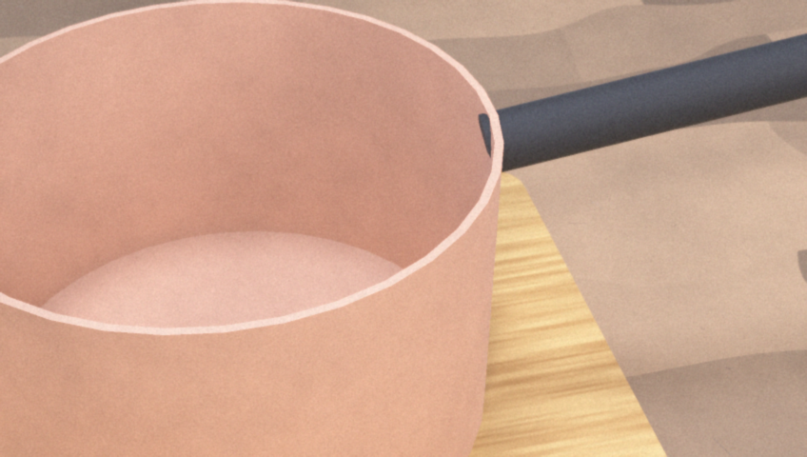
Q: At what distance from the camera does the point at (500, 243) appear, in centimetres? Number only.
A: 63.9
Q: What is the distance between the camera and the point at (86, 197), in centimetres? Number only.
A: 59.8
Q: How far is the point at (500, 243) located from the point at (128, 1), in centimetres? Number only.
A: 29.5
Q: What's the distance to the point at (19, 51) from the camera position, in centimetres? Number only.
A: 54.5
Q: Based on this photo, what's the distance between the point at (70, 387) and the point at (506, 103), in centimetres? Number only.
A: 34.5
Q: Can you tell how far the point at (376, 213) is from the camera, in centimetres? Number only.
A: 61.3
